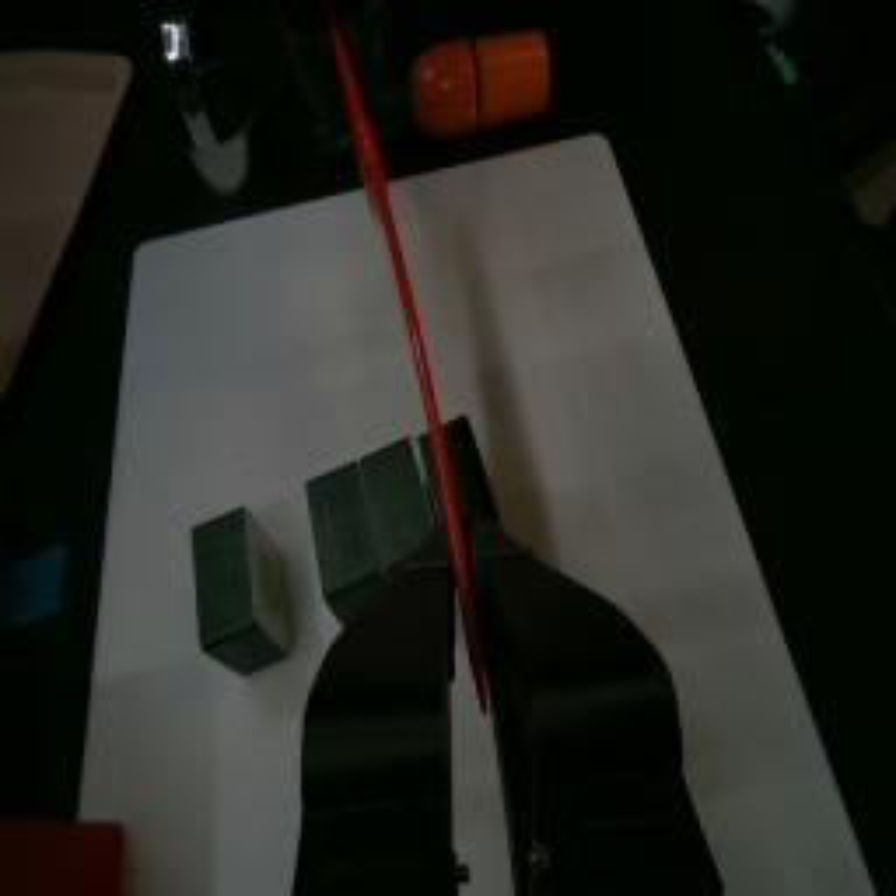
| rounded orange toy in view | yes |
| single dark green slice pixel | [239, 586] |
